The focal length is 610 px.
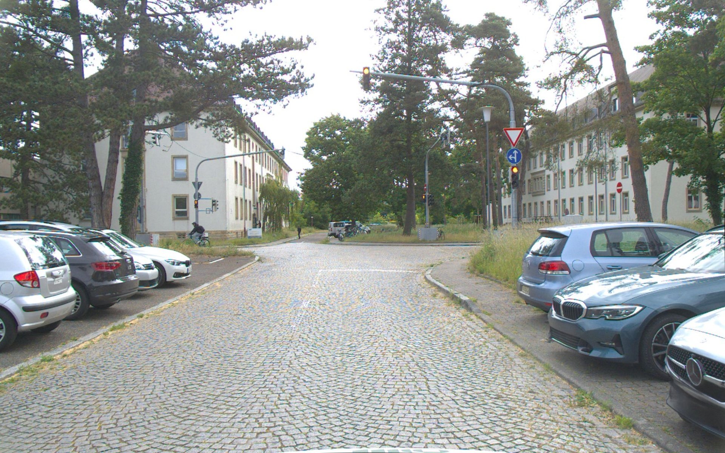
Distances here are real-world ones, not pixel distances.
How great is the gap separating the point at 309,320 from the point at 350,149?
54.4 meters

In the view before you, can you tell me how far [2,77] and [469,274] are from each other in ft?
66.7

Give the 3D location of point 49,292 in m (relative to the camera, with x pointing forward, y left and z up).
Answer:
(8.04, 4.21, -0.87)

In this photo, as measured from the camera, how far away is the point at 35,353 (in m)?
7.85

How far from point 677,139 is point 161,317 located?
96.2ft

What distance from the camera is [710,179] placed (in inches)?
1308

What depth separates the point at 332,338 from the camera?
820 cm

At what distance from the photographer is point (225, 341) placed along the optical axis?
8.24m

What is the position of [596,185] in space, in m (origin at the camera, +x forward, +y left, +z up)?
(70.23, -26.31, 4.08)

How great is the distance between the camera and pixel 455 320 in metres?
9.92

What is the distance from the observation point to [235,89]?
986 inches

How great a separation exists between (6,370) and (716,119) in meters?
35.5

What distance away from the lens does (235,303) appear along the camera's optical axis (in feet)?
40.1

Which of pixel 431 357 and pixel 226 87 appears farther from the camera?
pixel 226 87

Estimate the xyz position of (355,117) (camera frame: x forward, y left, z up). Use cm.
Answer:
(5325, 111, 879)

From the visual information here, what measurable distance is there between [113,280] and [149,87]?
16231mm

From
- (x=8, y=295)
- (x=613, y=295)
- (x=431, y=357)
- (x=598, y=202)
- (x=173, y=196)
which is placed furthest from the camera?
(x=598, y=202)

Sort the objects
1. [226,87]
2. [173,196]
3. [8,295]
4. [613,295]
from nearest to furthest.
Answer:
[613,295]
[8,295]
[226,87]
[173,196]

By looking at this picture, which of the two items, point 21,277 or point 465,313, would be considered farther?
point 465,313

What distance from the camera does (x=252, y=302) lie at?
12.1m

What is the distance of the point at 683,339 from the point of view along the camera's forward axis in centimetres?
452

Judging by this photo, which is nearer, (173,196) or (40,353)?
(40,353)

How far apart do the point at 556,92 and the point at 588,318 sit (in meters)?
23.7
